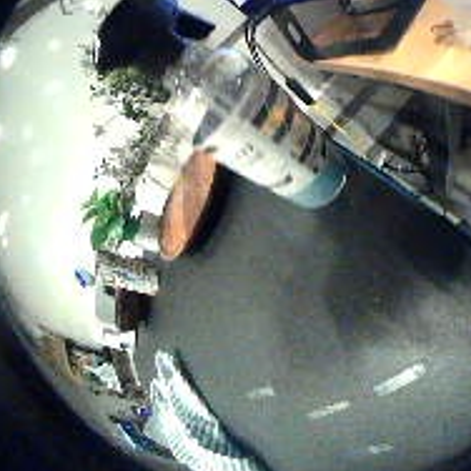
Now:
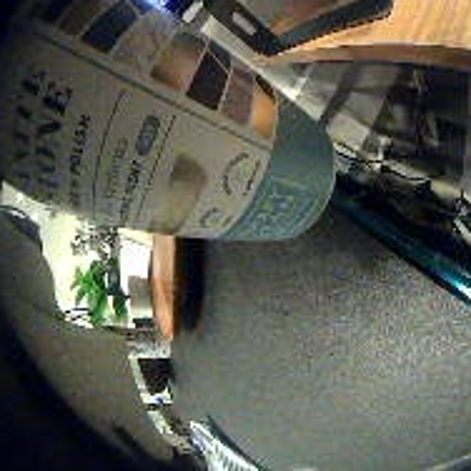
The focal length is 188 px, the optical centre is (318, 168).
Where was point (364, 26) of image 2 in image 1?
[377, 55]
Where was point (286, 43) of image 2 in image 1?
[320, 55]
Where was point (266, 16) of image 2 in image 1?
[310, 28]
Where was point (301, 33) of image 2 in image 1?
[332, 50]
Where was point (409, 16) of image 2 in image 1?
[408, 55]
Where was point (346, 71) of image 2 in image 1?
[366, 87]
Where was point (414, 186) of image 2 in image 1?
[404, 198]
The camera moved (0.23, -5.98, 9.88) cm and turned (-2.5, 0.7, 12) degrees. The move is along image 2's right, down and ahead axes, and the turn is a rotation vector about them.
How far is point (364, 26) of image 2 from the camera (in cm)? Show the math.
Same point in image 1: (377, 55)
Lens distortion: too large to triangulate
Depth ≈ 17.2 cm
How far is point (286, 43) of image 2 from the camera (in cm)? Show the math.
Same point in image 1: (320, 55)
Lens distortion: too large to triangulate
Depth ≈ 25.7 cm
